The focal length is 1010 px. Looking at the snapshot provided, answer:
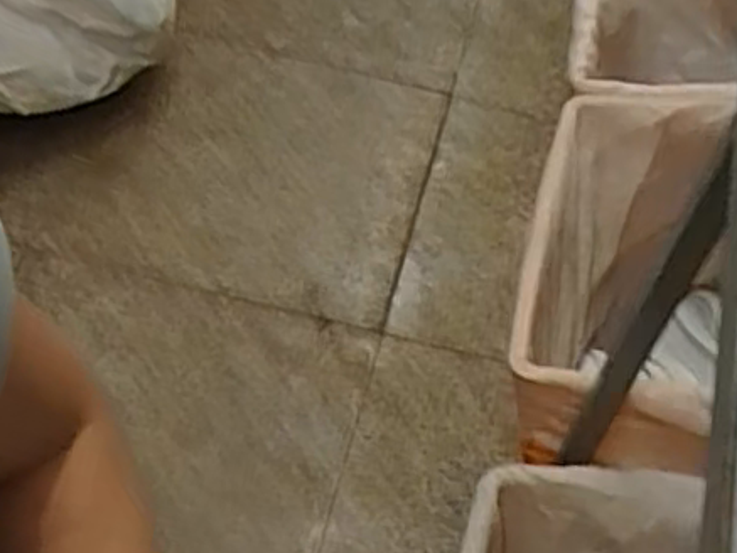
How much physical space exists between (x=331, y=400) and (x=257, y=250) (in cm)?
36.6

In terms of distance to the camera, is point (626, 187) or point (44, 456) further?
point (626, 187)

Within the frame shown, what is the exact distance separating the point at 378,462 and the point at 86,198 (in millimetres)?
768

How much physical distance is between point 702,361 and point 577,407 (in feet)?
1.395

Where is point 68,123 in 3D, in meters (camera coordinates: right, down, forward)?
(-0.564, -0.279, 2.003)

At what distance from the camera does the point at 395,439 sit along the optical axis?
5.286 feet

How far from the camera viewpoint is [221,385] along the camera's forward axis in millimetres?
1674

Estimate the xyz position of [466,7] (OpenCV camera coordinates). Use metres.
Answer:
(0.227, -0.601, 2.391)

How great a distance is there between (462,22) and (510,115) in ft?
1.164

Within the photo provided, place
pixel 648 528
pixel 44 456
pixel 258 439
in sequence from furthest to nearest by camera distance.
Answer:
pixel 258 439 → pixel 648 528 → pixel 44 456

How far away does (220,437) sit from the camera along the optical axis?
161.1 centimetres

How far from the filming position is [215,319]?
5.782 ft

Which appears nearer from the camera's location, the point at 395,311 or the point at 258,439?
the point at 258,439

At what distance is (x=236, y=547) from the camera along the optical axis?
148.4cm

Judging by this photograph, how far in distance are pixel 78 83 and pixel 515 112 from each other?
0.855 meters

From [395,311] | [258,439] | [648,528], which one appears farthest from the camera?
[395,311]

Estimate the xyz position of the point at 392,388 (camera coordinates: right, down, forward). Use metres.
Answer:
(0.040, 0.189, 1.675)

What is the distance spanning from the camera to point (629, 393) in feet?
3.381

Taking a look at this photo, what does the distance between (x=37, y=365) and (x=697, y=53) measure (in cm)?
149.9

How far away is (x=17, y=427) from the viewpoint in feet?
1.168

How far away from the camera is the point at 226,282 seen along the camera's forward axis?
1817 mm

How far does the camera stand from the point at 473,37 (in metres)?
2.357

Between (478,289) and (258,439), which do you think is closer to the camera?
(258,439)
